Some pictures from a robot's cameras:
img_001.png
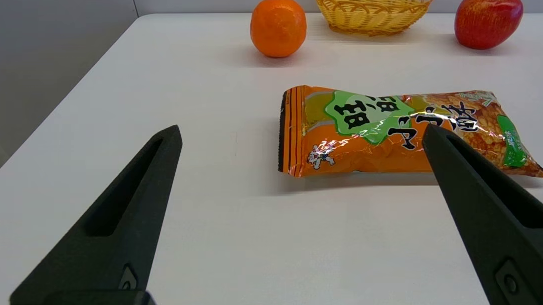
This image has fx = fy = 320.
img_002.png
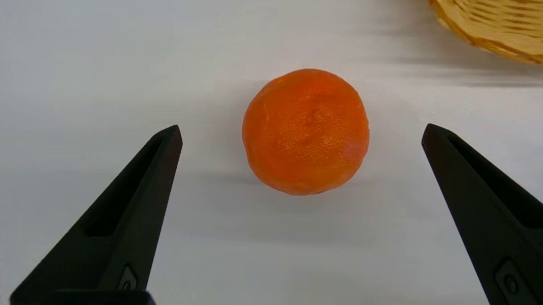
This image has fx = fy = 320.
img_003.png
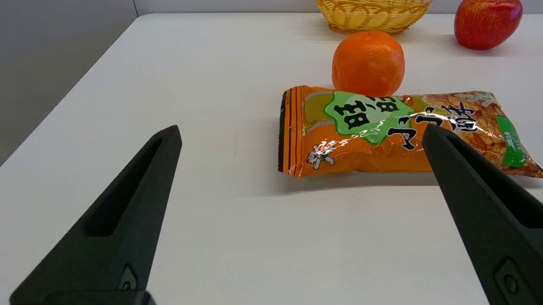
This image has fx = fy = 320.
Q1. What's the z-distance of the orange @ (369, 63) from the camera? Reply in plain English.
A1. Relative to the camera, the orange @ (369, 63) sits at a depth of 30.8 cm.

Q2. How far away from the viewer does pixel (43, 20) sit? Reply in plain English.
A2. In camera coordinates, pixel (43, 20) has a depth of 60.5 cm.

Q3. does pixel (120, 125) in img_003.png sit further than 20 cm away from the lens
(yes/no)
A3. yes

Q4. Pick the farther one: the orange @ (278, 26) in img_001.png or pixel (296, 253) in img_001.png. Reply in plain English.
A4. Comparing how far the orange @ (278, 26) in img_001.png and pixel (296, 253) in img_001.png are from the camera, the farther is the orange @ (278, 26) in img_001.png.

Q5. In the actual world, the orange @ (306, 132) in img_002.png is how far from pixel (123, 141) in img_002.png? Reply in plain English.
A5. The vector from the orange @ (306, 132) in img_002.png to pixel (123, 141) in img_002.png has a length of 15.8 cm.

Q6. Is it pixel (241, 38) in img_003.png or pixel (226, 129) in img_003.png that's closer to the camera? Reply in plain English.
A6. Of pixel (226, 129) in img_003.png and pixel (241, 38) in img_003.png, the one nearer the lens is pixel (226, 129) in img_003.png.

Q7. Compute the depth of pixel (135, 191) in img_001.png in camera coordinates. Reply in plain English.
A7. Relative to the camera, pixel (135, 191) in img_001.png sits at a depth of 8.9 cm.

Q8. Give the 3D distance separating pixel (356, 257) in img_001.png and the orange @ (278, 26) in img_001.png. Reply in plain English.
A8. A string stretched from pixel (356, 257) in img_001.png to the orange @ (278, 26) in img_001.png would measure 29.8 cm.

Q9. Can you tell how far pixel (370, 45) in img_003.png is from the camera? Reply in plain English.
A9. Pixel (370, 45) in img_003.png sits 31.1 cm from the camera.

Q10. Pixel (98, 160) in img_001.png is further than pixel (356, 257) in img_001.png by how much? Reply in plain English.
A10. Seen from the camera, pixel (98, 160) in img_001.png lies further off than pixel (356, 257) in img_001.png by about 8.0 cm.

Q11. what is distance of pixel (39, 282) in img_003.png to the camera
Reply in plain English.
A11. Pixel (39, 282) in img_003.png is at a depth of 6.4 cm.

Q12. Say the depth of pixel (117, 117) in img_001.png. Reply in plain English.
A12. Seen from the camera, pixel (117, 117) in img_001.png lies at a depth of 35.0 cm.

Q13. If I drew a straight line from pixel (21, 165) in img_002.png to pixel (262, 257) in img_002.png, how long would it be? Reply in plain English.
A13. The distance separating pixel (21, 165) in img_002.png and pixel (262, 257) in img_002.png is roughly 20.6 cm.

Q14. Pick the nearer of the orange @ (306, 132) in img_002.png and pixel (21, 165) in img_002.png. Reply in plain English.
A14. Between pixel (21, 165) in img_002.png and the orange @ (306, 132) in img_002.png, the nearer to the camera turns out to be the orange @ (306, 132) in img_002.png.

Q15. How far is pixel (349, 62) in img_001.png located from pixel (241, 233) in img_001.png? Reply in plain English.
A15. Straight-line distance, pixel (349, 62) in img_001.png to pixel (241, 233) in img_001.png: 30.1 cm.

